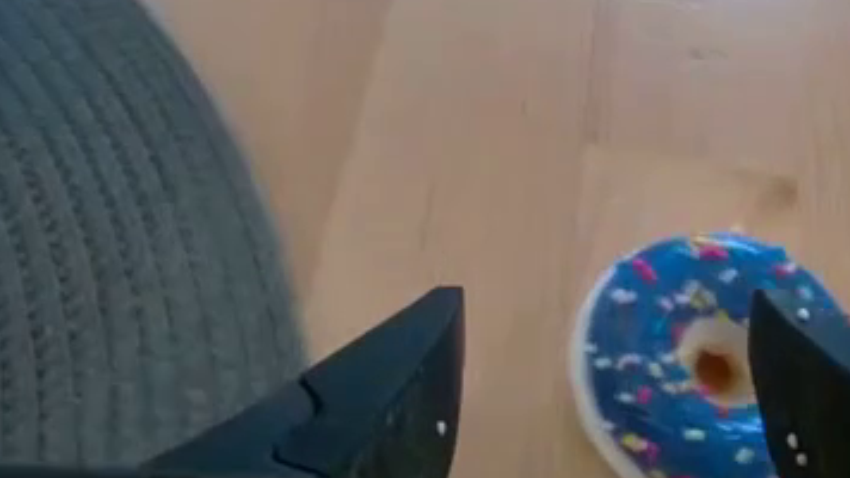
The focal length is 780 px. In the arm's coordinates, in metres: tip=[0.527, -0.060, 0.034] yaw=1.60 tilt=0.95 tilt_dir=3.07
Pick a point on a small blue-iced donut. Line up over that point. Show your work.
Small blue-iced donut: at (698, 381)
Going straight down, the gripper lands at: (575, 368)
Offset right in the image ≈ 0.019 m
Offset up in the image ≈ -0.002 m
Image right, in the arm's axes = (cos(yaw), sin(yaw)) = (cos(1.60), sin(1.60)) = (-0.029, 1.000)
Image up, in the arm's axes = (-sin(yaw), cos(yaw)) = (-1.000, -0.029)
Move = offset right × image right + offset up × image up = 0.019 × (-0.029, 1.000) + (-0.002) × (-1.000, -0.029) = (0.001, 0.019) m
Goal = tip + move = (0.527, -0.060) + (0.001, 0.019) = (0.528, -0.041) m
Length of the move = √(0.001² + 0.019²) = 0.019 m
Lined up before the move (within 0.02 m)? 0.019 < 0.02, so yes
